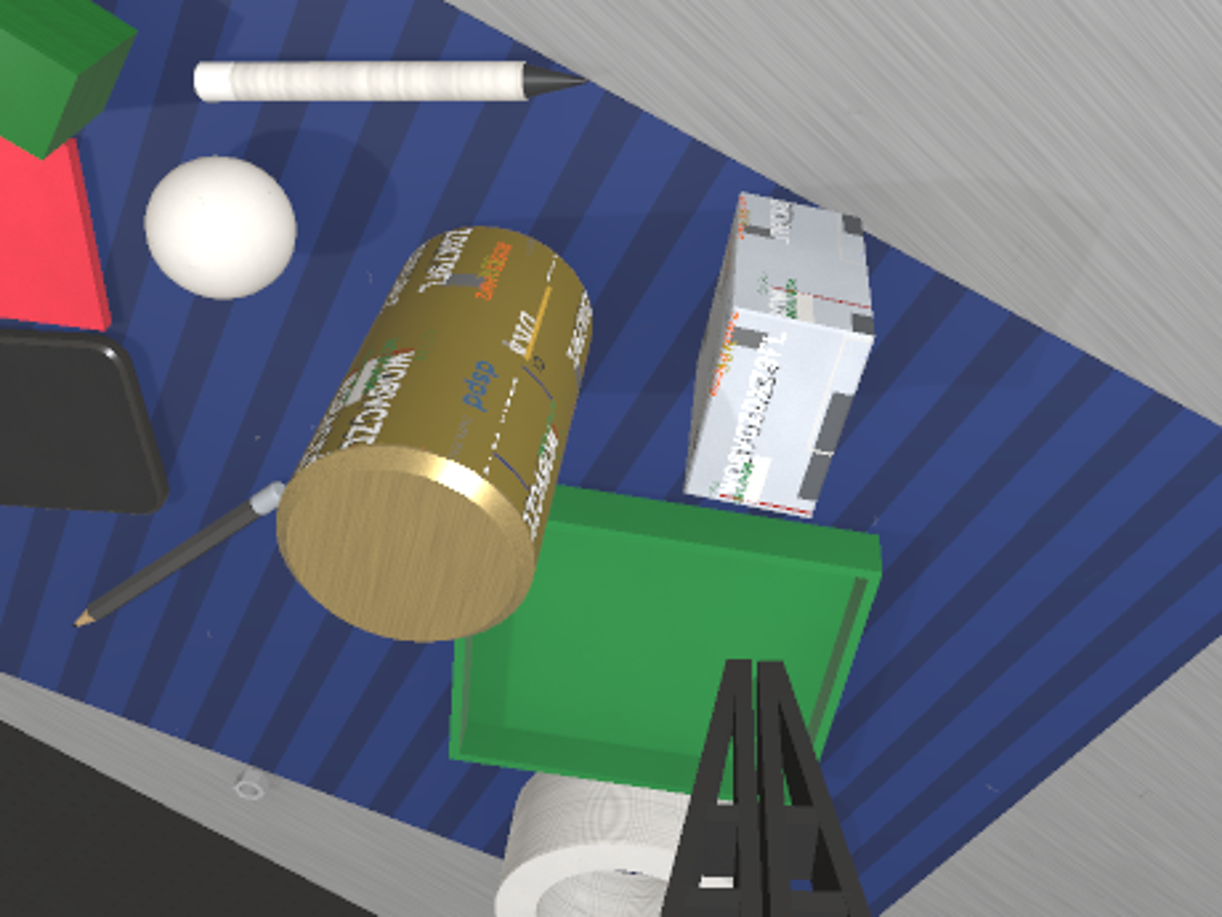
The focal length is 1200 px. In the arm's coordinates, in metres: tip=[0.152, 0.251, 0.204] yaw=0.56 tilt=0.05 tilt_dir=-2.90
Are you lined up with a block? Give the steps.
Block: pixel (54, 62)
Going straight down, the gripper lands at: (769, 71)
Offset right in the image: about -0.191 m
Offset up in the image: about 0.006 m
Image right, in the arm's axes = (cos(yaw), sin(yaw)) = (cos(0.56), sin(0.56)) = (0.847, 0.531)
Image up, in the arm's axes = (-sin(yaw), cos(yaw)) = (-0.531, 0.847)
Move = offset right * image right + offset up * image up = -0.191 * (0.847, 0.531) + 0.006 * (-0.531, 0.847) = (-0.165, -0.096) m
Goal = tip + move = (0.152, 0.251) + (-0.165, -0.096) = (-0.013, 0.155) m
Distance to move = sqrt((-0.165)^2 + (-0.096)^2) = 0.191 m
Lined up (within 0.02 m)? 0.191 >= 0.02, so no
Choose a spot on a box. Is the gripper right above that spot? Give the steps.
Box: pixel (779, 357)
Going straight down, the gripper lands at: (769, 71)
Offset right in the image: about 0.007 m
Offset up in the image: about -0.053 m
Image right, in the arm's axes = (cos(yaw), sin(yaw)) = (cos(0.56), sin(0.56)) = (0.847, 0.531)
Image up, in the arm's axes = (-sin(yaw), cos(yaw)) = (-0.531, 0.847)
Move = offset right * image right + offset up * image up = 0.007 * (0.847, 0.531) + (-0.053) * (-0.531, 0.847) = (0.034, -0.041) m
Goal = tip + move = (0.152, 0.251) + (0.034, -0.041) = (0.186, 0.210) m
Distance to move = sqrt(0.034^2 + (-0.041)^2) = 0.053 m
Lined up (within 0.02 m)? 0.053 >= 0.02, so no
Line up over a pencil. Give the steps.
Pencil: pixel (184, 554)
Going straight down, the gripper lands at: (769, 71)
Offset right in the image: about -0.213 m
Offset up in the image: about -0.199 m
Image right, in the arm's axes = (cos(yaw), sin(yaw)) = (cos(0.56), sin(0.56)) = (0.847, 0.531)
Image up, in the arm's axes = (-sin(yaw), cos(yaw)) = (-0.531, 0.847)
Move = offset right * image right + offset up * image up = -0.213 * (0.847, 0.531) + (-0.199) * (-0.531, 0.847) = (-0.075, -0.282) m
Goal = tip + move = (0.152, 0.251) + (-0.075, -0.282) = (0.077, -0.031) m
Distance to move = sqrt((-0.075)^2 + (-0.282)^2) = 0.292 m
Lined up before moving (within 0.02 m)? 0.292 >= 0.02, so no
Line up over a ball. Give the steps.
Ball: pixel (221, 227)
Going straight down, the gripper lands at: (769, 71)
Offset right in the image: about -0.154 m
Offset up in the image: about -0.039 m
Image right, in the arm's axes = (cos(yaw), sin(yaw)) = (cos(0.56), sin(0.56)) = (0.847, 0.531)
Image up, in the arm's axes = (-sin(yaw), cos(yaw)) = (-0.531, 0.847)
Move = offset right * image right + offset up * image up = -0.154 * (0.847, 0.531) + (-0.039) * (-0.531, 0.847) = (-0.110, -0.115) m
Goal = tip + move = (0.152, 0.251) + (-0.110, -0.115) = (0.042, 0.136) m
Distance to move = sqrt((-0.110)^2 + (-0.115)^2) = 0.159 m
Lined up before moving (within 0.02 m)? 0.159 >= 0.02, so no
